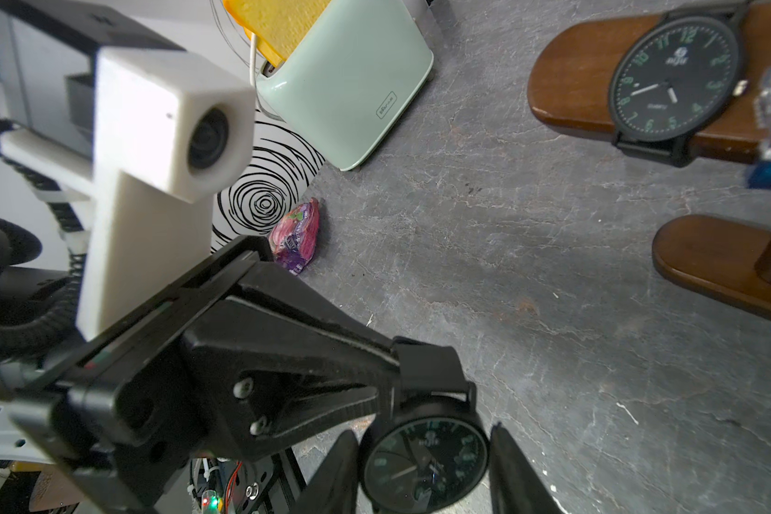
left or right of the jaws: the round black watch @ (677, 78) That's right.
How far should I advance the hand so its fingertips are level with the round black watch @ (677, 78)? The round black watch @ (677, 78): 0.068 metres.
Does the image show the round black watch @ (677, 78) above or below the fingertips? The round black watch @ (677, 78) appears above the fingertips in the image.
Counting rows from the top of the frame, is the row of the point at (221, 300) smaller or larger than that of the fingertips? The row number is smaller for the point at (221, 300).
